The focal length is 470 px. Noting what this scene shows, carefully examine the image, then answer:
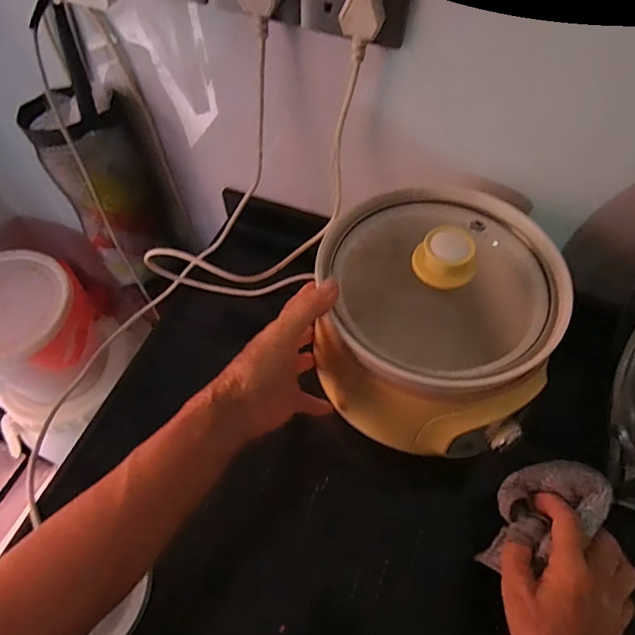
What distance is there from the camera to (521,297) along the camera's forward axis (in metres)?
0.390

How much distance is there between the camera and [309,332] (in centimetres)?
44.1

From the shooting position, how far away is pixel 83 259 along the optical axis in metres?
1.011

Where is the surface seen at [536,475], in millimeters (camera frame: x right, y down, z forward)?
(183, 132, 392)

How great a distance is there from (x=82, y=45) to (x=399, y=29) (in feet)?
1.111

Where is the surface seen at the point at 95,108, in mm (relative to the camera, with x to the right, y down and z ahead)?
(-240, -227, 511)

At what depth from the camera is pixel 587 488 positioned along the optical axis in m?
0.375

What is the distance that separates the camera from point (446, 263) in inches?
13.54

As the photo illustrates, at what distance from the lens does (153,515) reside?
0.289 meters

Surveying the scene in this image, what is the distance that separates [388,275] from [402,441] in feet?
0.498

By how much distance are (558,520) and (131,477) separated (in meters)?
0.307

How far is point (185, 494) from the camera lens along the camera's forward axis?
30.3cm

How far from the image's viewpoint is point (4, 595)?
0.247m

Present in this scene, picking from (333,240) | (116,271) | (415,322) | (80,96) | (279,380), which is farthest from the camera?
(116,271)

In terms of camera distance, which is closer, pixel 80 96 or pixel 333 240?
pixel 333 240

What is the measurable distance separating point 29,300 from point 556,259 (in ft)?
2.431

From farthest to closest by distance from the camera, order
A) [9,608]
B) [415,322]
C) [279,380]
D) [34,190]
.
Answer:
1. [34,190]
2. [415,322]
3. [279,380]
4. [9,608]

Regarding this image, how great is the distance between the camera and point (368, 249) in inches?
17.35

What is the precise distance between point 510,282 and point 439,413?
0.130 metres

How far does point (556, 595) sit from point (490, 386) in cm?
14.4

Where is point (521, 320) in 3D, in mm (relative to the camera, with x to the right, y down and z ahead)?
(171, 3, 390)

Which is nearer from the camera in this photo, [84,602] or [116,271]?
[84,602]

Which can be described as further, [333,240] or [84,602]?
[333,240]
